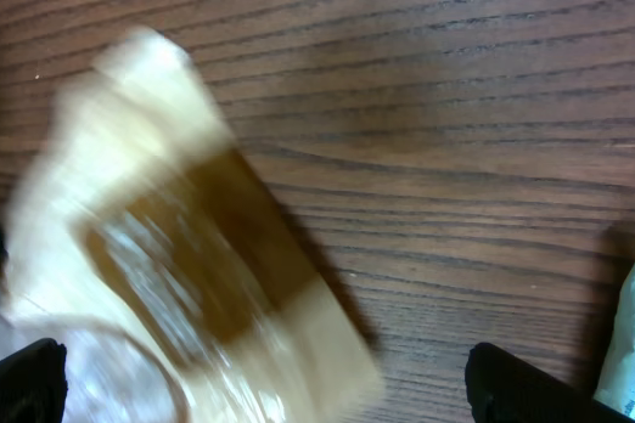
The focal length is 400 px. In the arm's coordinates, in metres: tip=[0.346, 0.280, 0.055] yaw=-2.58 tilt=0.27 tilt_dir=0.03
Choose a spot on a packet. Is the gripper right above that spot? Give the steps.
Packet: at (157, 257)
Going straight down, the gripper lands at: (315, 262)
Error right in the picture ≈ -0.067 m
Error up in the picture ≈ -0.004 m
Picture right, in the arm's axes = (cos(yaw), sin(yaw)) = (cos(-2.58), sin(-2.58)) = (-0.846, -0.533)
Picture up, in the arm's axes = (-sin(yaw), cos(yaw)) = (0.533, -0.846)
Move = error right × picture right + error up × picture up = -0.067 × (-0.846, -0.533) + (-0.004) × (0.533, -0.846) = (0.055, 0.039) m
Goal = tip + move = (0.346, 0.280) + (0.055, 0.039) = (0.401, 0.319) m
Distance to move = √(0.055² + 0.039²) = 0.067 m
Lined up (within 0.02 m)? 0.067 ≥ 0.02, so no
